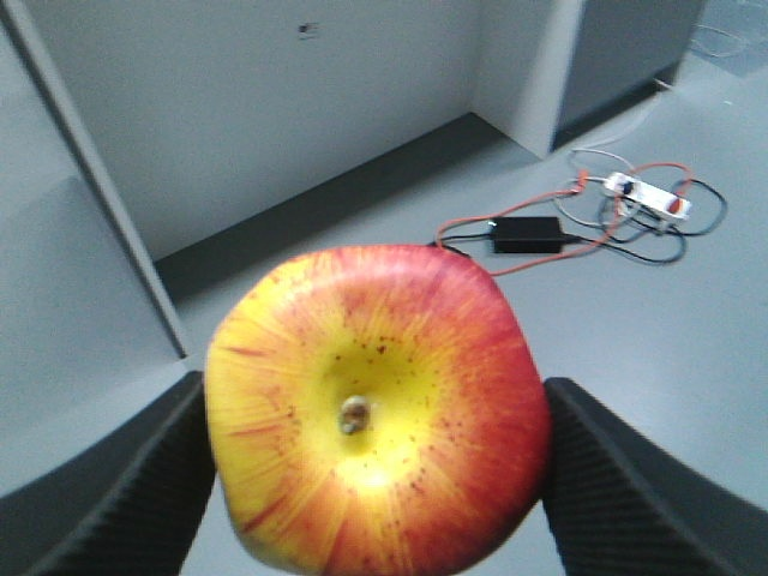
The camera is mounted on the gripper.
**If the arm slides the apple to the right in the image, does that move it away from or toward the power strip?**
toward

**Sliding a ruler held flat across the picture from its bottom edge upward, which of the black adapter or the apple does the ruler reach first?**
the apple

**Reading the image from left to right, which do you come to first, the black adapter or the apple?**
the apple

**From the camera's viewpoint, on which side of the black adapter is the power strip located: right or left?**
right

